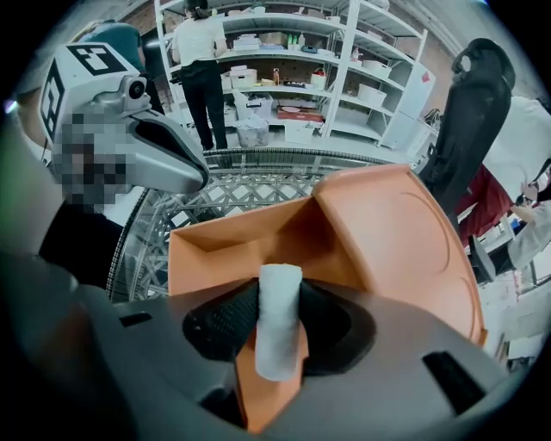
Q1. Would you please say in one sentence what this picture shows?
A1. A gripper is holding a white cylindrical object over an orange container, with people and shelves in the background.

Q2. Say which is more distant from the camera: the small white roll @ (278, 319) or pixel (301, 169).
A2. pixel (301, 169)

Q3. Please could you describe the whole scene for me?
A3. In the foreground, a gripper with dark fingertips holds a white roll-like object above an orange container with its lid open, which rests on a surface with a lattice pattern. Another gripper device with black and white markers is on the left. Behind them are people and white shelves filled with assorted items.

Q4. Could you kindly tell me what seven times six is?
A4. Seven times six is forty-two.

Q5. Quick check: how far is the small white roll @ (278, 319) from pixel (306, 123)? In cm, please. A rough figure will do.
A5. 198 cm

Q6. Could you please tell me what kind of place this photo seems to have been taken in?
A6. An indoor workspace with storage shelves.

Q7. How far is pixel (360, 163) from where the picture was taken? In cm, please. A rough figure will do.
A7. 25 cm

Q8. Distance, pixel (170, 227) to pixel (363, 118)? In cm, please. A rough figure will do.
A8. 292 cm

